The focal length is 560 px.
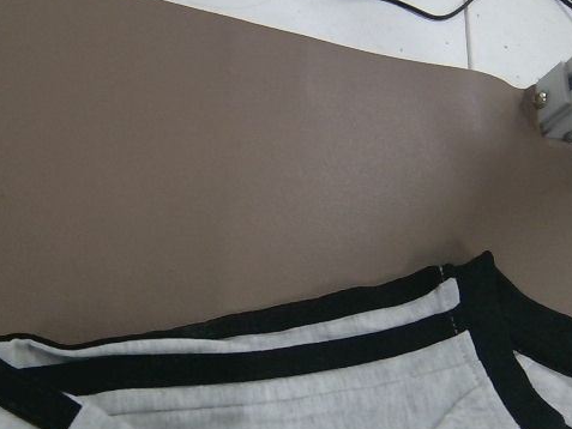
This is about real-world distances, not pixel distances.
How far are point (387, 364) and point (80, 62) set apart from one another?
187mm

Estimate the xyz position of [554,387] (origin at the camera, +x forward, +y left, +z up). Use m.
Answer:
(0.249, -0.119, -0.077)

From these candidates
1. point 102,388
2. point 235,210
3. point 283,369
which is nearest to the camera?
point 102,388

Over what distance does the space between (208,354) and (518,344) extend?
0.458 feet

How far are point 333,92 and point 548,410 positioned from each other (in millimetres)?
174

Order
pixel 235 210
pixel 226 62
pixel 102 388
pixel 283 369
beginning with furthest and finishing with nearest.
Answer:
pixel 226 62, pixel 235 210, pixel 283 369, pixel 102 388

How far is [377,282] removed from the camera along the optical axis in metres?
0.246

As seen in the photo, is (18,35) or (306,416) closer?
(306,416)

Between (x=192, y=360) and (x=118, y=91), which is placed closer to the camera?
(x=192, y=360)

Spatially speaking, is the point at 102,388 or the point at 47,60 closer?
the point at 102,388

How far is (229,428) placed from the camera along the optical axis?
0.667ft

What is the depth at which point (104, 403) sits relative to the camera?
19.3 cm

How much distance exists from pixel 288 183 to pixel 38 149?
10.7 centimetres

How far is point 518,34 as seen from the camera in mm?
500

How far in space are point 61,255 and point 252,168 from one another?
3.51 inches

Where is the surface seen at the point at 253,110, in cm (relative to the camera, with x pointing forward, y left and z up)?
(26.3, 1.5, 4.8)

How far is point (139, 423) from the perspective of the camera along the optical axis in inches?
7.69

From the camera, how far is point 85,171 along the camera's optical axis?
0.748 ft

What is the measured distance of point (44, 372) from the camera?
0.622ft

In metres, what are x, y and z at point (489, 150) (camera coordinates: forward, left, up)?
(0.293, -0.104, 0.033)

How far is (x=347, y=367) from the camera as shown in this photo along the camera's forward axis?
0.224 metres

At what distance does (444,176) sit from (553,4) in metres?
0.348

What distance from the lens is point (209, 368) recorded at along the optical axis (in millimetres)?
207
